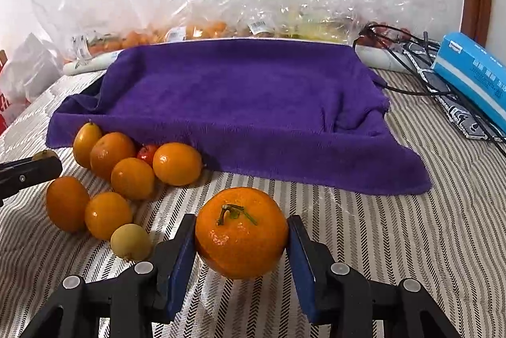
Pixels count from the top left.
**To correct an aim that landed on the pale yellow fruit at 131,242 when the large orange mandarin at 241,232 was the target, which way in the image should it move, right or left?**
Right.

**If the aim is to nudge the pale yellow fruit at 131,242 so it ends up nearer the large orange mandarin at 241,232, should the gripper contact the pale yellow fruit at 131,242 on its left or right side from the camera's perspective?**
Left.

